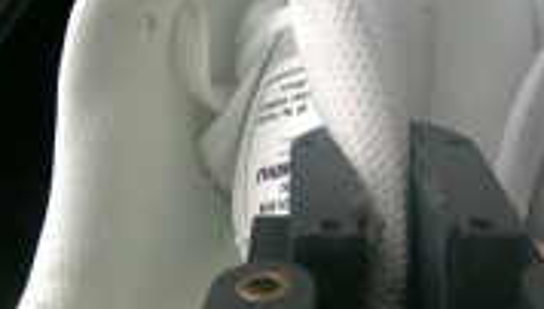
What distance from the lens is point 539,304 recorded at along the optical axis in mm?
65

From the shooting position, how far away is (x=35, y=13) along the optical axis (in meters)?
1.124

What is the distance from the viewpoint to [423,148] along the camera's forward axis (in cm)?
9.5

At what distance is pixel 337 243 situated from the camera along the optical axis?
0.257ft

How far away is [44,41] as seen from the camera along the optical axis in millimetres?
1138

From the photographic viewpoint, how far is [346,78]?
10.0 centimetres

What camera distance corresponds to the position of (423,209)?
8.7 centimetres

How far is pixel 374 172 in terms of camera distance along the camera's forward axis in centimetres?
9.5
